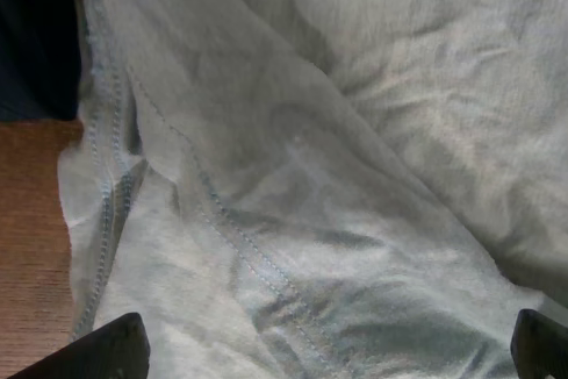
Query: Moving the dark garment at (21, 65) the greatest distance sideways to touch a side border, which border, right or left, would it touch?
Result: right
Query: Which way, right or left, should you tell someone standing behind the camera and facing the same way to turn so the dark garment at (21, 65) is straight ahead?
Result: left
